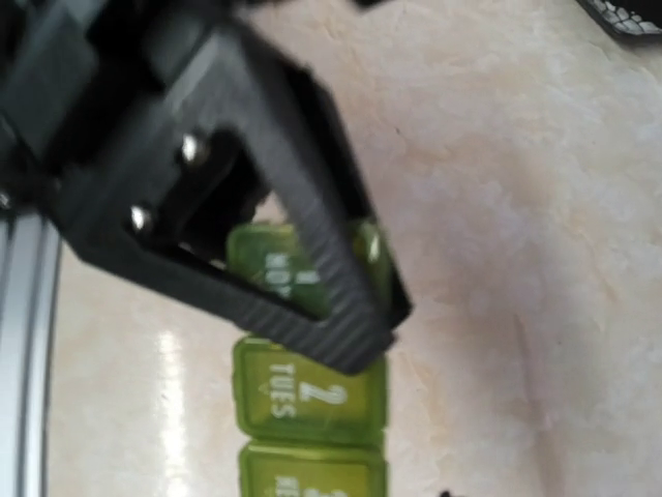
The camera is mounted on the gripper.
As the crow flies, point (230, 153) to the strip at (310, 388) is 62 mm.
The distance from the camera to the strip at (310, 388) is 132 mm.
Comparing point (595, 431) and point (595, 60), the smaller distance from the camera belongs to point (595, 431).
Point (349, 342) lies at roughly 121 mm from the camera.
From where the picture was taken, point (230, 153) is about 122 mm away.
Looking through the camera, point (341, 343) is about 121 mm away.
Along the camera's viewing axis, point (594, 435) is 266 mm out.
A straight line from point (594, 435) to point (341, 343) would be 221 mm long.
